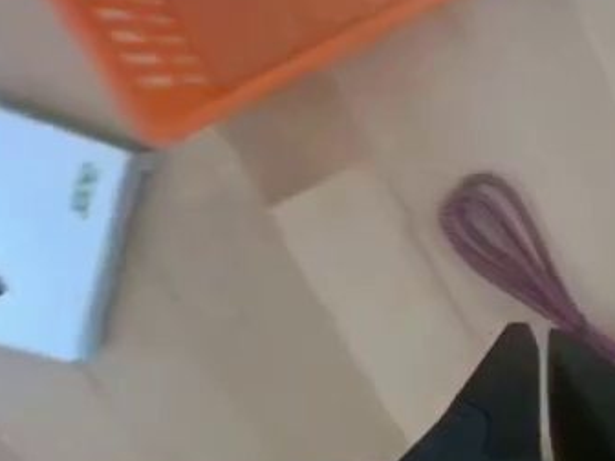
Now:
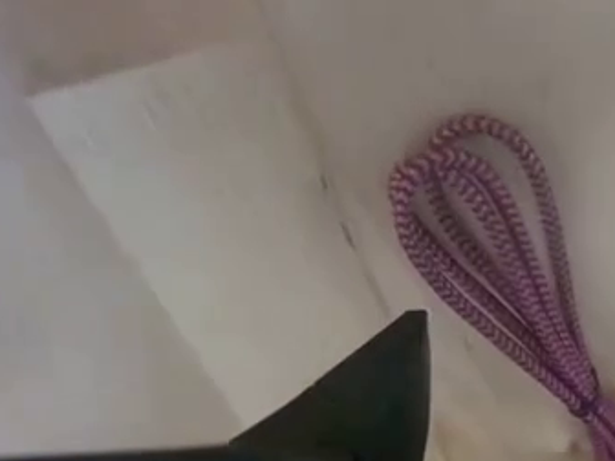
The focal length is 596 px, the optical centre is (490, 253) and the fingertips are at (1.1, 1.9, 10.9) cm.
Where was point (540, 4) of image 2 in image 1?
[497, 122]
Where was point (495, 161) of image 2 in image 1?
[494, 198]
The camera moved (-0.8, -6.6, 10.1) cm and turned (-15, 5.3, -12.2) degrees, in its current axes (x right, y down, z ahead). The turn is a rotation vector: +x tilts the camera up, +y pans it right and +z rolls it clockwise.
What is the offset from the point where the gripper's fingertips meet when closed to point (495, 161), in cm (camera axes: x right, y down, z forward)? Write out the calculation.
Match in image 1: (494, 198)
Lens distortion: small
Corrected for the turn = (494, 198) rotated by (15, -5.3, 12.2) degrees = (467, 30)
Disparity in y = 30 − 161 = -131 px
Pixels from centre = 30 − 253 = -223 px
Depth = (focal length × move down − pixels from centre × move ahead) ÷ disparity = (596 × (-6.6) − (-223) × 10.1) ÷ (-131) = (-3933.6 − (-2252.3)) ÷ (-131) = -1681.3 ÷ (-131) = 12.8 cm
Right of the camera = (x − centre x) × depth ÷ focal length = (495 − 490) × 12.8 ÷ 596 = 0.1 cm
Down from the camera = (y − centre y) × depth ÷ focal length = (161 − 253) × 12.8 ÷ 596 = -2.0 cm
Offset = (right, down, depth) − fingertips = (0.1, -2.0, 12.8) − (1.1, 1.9, 10.9) = (-1.0, -3.9, 1.9) cm
Between the fingers? no
